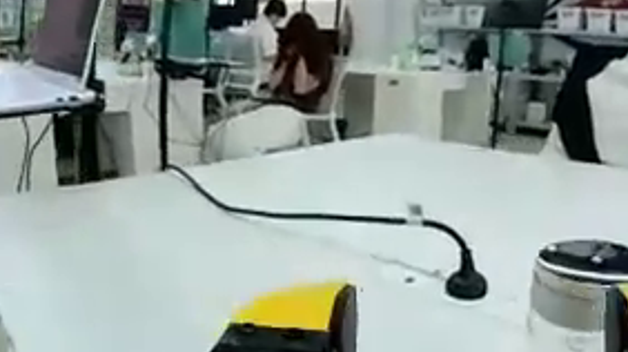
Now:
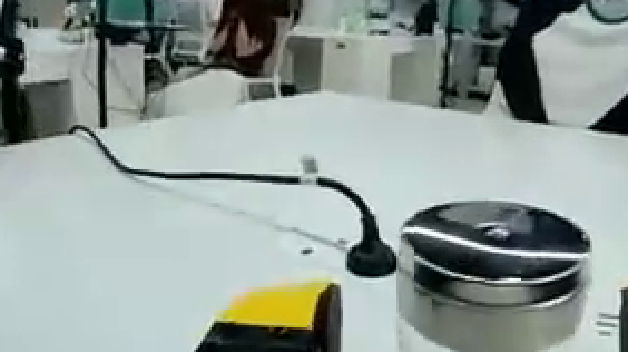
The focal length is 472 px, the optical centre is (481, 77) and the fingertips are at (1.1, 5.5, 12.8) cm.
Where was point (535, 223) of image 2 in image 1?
[617, 253]
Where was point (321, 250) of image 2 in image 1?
[422, 279]
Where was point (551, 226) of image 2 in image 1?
[626, 255]
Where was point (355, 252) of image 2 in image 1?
[454, 279]
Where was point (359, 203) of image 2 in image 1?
[458, 240]
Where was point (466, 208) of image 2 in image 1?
[573, 245]
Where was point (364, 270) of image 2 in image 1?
[461, 293]
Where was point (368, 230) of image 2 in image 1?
[464, 261]
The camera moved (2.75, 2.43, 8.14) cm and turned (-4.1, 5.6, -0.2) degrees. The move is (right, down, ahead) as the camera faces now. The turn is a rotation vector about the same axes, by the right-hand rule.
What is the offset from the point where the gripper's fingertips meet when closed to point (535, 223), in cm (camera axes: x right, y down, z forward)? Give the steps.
Same point in image 1: (617, 253)
Lens distortion: too large to triangulate
Depth by eye ≈ 13.5 cm
Right of the camera ≈ 1.6 cm
Down from the camera ≈ 4.4 cm
Offset = (right, down, depth) − fingertips = (1.6, 4.4, 13.5) − (1.1, 5.5, 12.8) = (0.5, -1.1, 0.7) cm
Between the fingers? maybe
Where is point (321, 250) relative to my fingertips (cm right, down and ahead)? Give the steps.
Same point in image 1: (422, 279)
Lens distortion: too large to triangulate
Depth by eye ≈ 33.4 cm
Right of the camera ≈ -12.4 cm
Down from the camera ≈ 13.5 cm
Offset = (right, down, depth) − fingertips = (-12.4, 13.5, 33.4) − (1.1, 5.5, 12.8) = (-13.5, 8.0, 20.6) cm
Between the fingers? no
